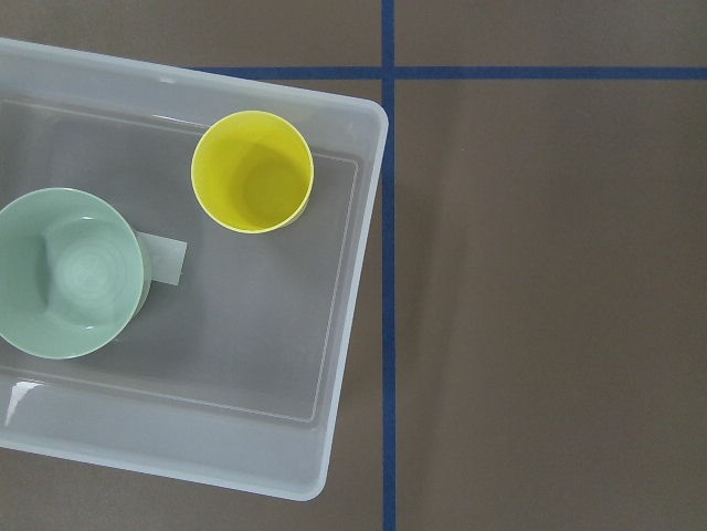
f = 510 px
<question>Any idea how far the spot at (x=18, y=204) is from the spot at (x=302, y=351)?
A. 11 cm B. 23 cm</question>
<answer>B</answer>
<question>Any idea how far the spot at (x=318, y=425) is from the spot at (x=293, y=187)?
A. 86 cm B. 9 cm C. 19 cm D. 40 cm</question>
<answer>C</answer>
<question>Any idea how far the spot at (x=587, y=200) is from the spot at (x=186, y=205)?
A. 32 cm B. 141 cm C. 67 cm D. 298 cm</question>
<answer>A</answer>
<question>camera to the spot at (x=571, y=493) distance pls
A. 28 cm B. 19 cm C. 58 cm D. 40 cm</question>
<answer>D</answer>
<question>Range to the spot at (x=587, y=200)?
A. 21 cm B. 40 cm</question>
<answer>B</answer>
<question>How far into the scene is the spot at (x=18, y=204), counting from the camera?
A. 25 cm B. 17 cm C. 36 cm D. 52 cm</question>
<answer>C</answer>
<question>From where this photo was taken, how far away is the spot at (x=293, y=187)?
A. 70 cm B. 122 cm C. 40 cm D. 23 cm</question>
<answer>C</answer>
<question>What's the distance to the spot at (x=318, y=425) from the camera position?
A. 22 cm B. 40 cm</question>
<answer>B</answer>
